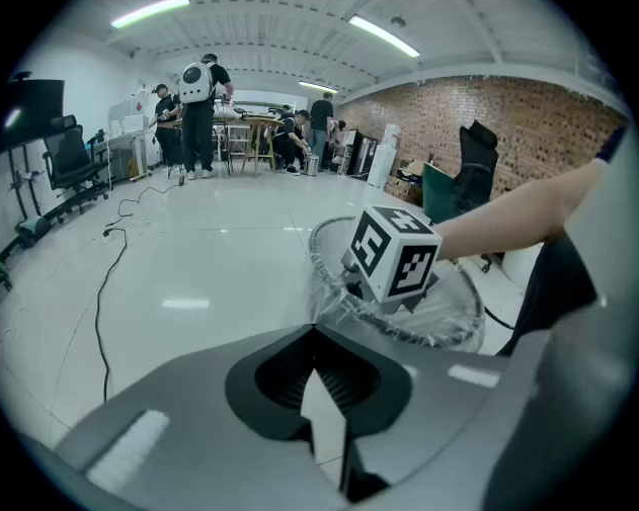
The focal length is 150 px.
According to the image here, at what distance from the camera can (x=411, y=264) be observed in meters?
0.122

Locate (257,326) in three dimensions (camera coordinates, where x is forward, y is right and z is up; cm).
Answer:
(33.5, -14.8, -17.2)

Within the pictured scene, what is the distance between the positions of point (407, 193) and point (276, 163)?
7.335ft

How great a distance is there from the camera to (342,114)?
13.613 feet

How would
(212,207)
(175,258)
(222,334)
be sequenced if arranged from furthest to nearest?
1. (212,207)
2. (175,258)
3. (222,334)

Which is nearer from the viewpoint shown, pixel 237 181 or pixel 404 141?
pixel 237 181

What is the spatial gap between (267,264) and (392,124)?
342.1 cm

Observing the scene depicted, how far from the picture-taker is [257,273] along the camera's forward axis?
47.0 cm

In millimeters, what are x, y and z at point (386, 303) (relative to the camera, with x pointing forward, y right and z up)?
(160, 75, -54)

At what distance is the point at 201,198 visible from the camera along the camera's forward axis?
2.992ft

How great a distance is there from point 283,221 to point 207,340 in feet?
2.155

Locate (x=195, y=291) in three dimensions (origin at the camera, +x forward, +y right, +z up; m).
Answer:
(0.360, -0.353, -0.107)

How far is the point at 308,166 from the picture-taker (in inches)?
91.99

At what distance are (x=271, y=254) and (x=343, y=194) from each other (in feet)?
4.391

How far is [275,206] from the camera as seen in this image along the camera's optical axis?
96.4 cm

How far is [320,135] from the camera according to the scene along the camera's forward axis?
8.692 ft

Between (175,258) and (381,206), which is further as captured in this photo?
(175,258)

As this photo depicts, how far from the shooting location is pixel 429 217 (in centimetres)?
170.7

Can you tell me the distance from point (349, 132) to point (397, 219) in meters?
4.560

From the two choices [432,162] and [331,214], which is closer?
[331,214]

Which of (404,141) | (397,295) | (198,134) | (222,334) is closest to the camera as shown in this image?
(397,295)

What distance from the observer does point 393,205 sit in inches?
67.99

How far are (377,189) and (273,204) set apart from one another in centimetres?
227.6
